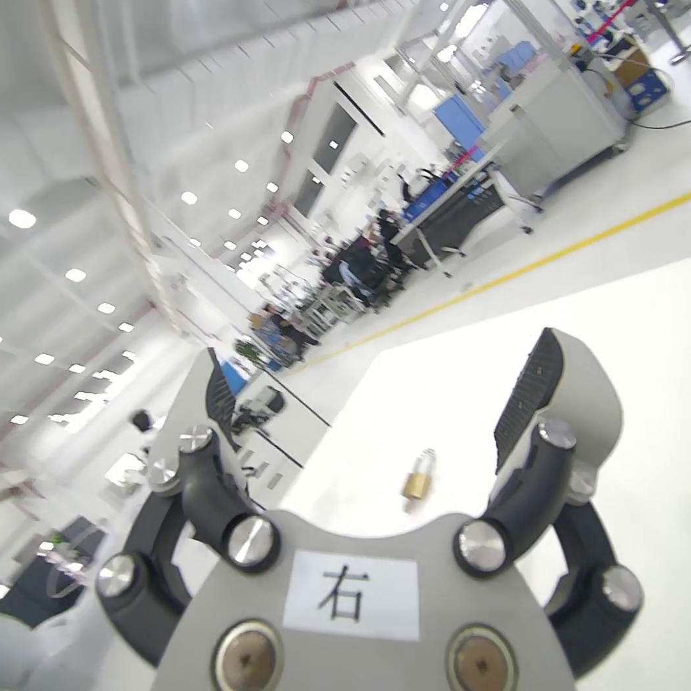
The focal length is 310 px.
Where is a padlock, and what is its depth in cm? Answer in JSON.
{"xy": [417, 483], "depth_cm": 42.0}
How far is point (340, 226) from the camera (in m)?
5.90
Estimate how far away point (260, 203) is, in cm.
620.6
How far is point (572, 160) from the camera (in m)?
2.67
